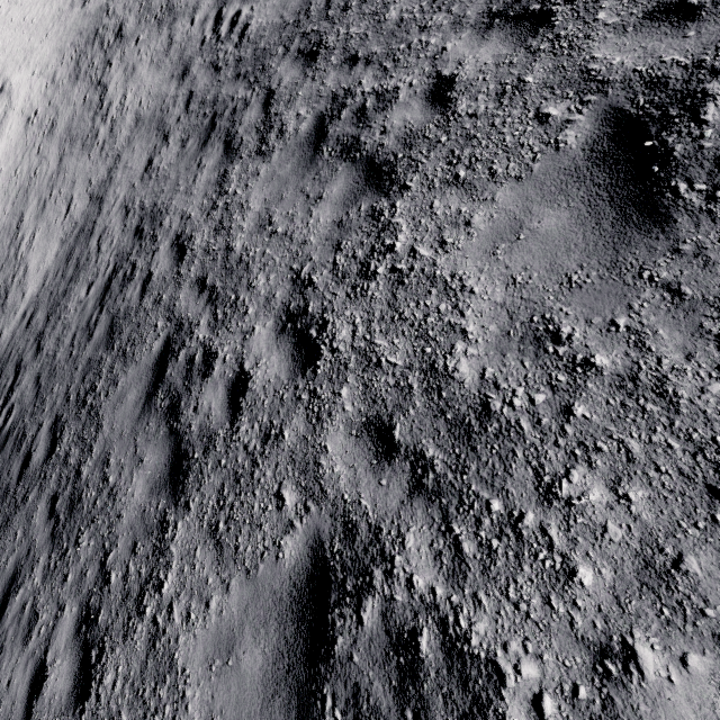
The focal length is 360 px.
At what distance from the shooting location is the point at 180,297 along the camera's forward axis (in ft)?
18.9

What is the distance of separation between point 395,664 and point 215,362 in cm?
363

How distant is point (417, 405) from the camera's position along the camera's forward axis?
2.82 m

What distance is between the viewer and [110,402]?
18.9 ft

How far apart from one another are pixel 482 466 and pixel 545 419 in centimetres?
51

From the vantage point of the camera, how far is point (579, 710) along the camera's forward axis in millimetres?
1748

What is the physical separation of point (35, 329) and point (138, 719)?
10.3 metres

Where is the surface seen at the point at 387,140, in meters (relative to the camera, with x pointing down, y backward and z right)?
(-2.64, -4.32, 0.33)

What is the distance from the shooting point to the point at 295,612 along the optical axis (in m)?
2.73

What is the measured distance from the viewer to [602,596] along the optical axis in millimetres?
1854

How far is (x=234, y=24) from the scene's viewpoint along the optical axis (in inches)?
364

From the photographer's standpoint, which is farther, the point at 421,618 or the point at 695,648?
the point at 421,618

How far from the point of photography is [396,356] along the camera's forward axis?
3.10 m

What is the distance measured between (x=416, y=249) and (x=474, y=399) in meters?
1.60

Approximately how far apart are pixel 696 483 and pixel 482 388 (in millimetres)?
1205

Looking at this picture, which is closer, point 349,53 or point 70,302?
point 349,53

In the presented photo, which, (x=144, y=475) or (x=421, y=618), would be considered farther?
(x=144, y=475)

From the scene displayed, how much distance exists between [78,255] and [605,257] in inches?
477

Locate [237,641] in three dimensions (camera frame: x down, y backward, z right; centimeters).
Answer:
(228, -291, -99)

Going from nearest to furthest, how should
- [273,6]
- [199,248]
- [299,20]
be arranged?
[199,248] < [299,20] < [273,6]

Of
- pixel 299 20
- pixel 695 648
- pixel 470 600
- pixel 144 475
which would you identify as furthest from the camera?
pixel 299 20

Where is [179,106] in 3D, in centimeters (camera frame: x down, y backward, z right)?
(-667, -946, -475)

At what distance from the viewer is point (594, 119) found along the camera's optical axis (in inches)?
114
